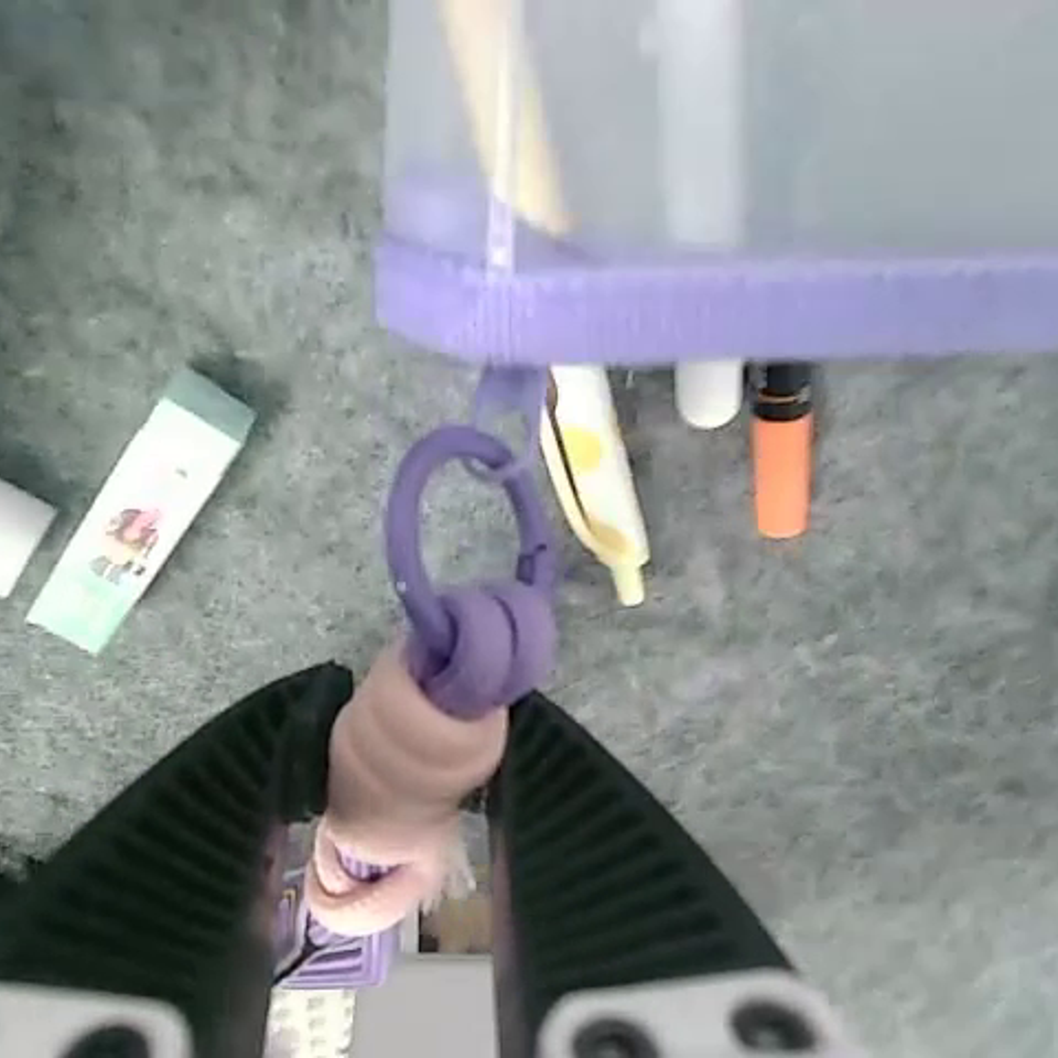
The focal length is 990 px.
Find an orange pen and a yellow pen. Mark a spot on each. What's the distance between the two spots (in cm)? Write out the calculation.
Orange pen: at (783, 452), depth ≈ 18.6 cm
Yellow pen: at (589, 472), depth ≈ 18.9 cm
Gap across the image ≈ 3.6 cm
Depth gap = 18.9 - 18.6 = 0.3 cm
Distance = √(gap across the image² + depth gap²) = √(3.6² + 0.3²) = 3.6 cm
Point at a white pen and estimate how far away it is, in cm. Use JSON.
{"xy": [706, 397], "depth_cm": 18.3}
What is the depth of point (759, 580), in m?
0.21
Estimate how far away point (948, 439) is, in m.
0.20
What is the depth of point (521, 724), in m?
0.12
